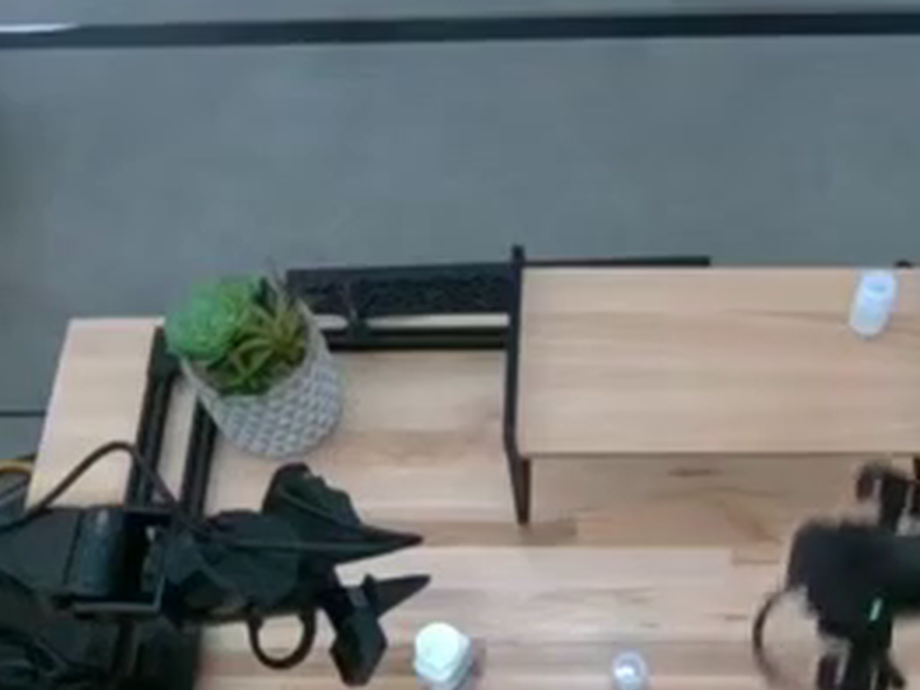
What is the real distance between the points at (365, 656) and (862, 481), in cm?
39.0
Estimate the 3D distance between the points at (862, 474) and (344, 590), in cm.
40.0
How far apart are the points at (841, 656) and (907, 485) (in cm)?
14.3
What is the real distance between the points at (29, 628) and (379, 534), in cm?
28.1
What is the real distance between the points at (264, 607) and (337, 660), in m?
0.066
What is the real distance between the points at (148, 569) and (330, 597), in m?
0.143
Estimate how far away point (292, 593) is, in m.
0.824
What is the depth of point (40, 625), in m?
0.881
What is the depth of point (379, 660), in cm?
82.2
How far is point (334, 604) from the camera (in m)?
0.845
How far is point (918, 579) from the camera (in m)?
0.695
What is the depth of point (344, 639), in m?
0.816
